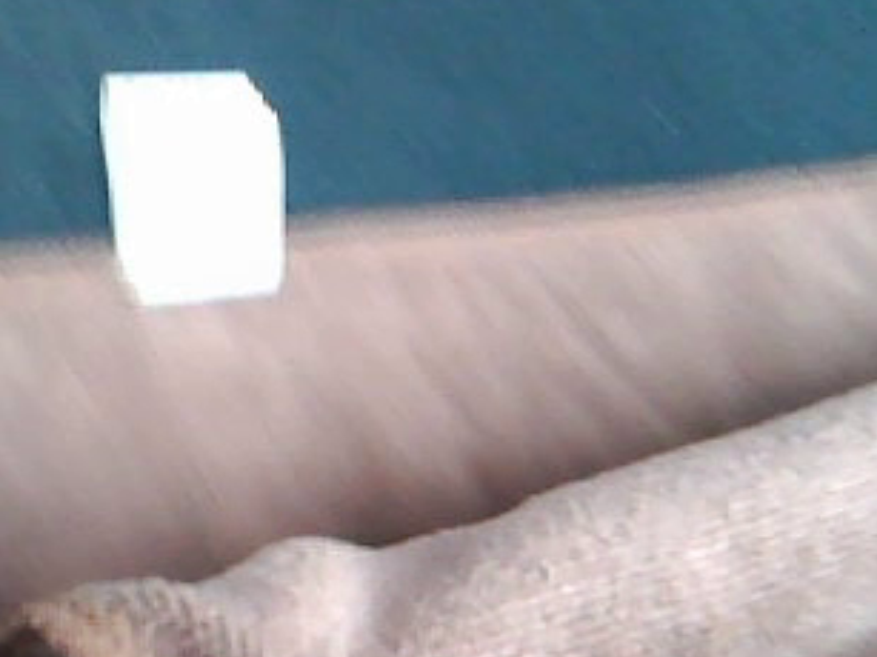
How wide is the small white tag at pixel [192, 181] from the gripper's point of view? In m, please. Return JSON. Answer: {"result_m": 0.034}
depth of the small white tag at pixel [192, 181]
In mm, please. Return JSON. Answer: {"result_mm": 259}
